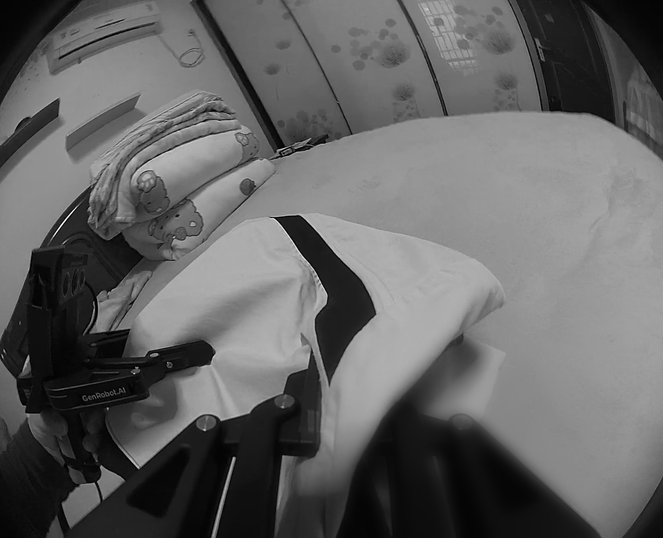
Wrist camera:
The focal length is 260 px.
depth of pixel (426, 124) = 31 inches
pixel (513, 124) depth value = 21 inches
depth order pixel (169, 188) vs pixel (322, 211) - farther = pixel (169, 188)
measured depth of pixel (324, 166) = 31 inches
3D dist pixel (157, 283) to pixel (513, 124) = 50 inches
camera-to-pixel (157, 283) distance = 26 inches
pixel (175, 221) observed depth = 28 inches
